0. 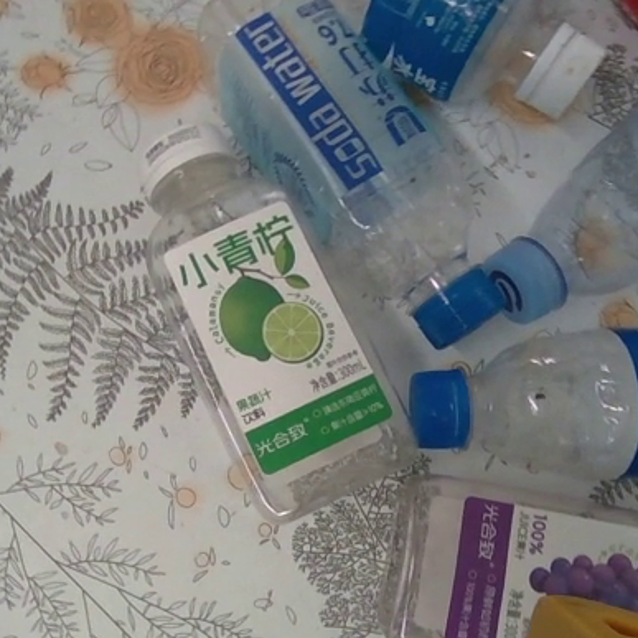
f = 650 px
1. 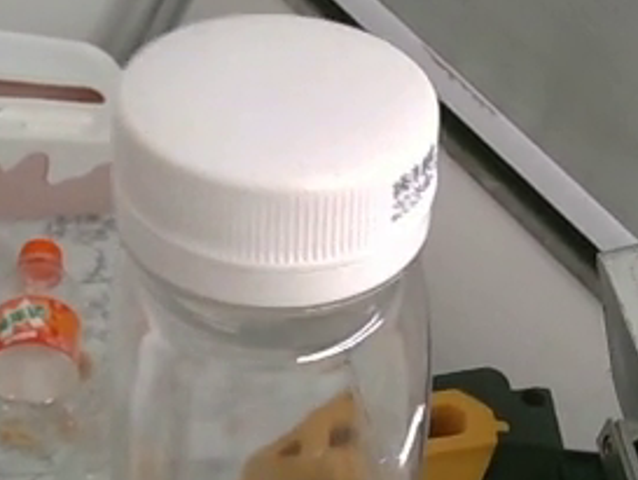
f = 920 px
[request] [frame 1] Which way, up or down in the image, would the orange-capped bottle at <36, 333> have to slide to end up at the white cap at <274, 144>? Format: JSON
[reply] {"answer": "up"}
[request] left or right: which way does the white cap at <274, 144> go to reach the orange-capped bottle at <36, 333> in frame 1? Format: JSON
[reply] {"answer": "left"}
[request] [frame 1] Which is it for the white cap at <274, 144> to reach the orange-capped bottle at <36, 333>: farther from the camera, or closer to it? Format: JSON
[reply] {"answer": "farther"}
